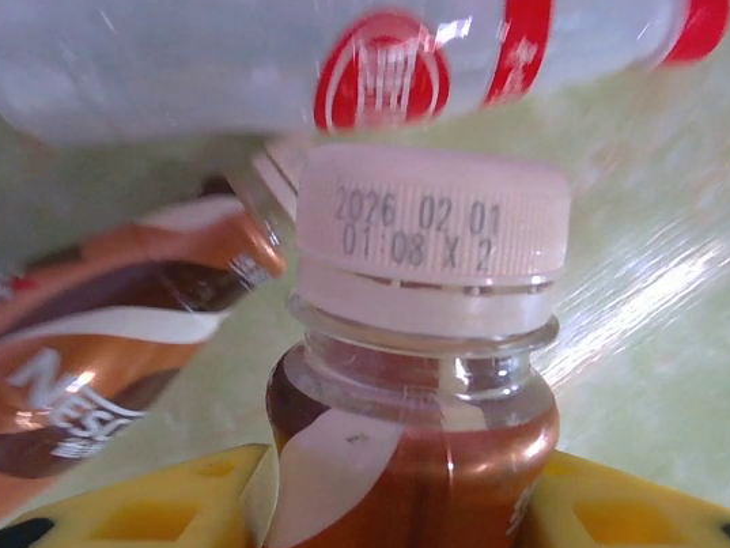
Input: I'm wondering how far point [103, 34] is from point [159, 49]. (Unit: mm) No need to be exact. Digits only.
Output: 12
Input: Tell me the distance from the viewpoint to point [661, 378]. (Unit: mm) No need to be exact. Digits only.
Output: 201
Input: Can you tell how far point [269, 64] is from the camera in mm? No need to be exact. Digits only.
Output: 131
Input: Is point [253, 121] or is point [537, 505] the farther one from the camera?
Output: point [253, 121]
